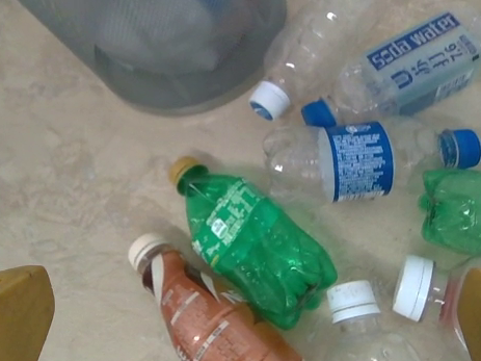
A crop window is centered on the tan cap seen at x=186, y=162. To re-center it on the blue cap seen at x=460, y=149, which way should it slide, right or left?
right
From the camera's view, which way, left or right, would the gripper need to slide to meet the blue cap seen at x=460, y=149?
right
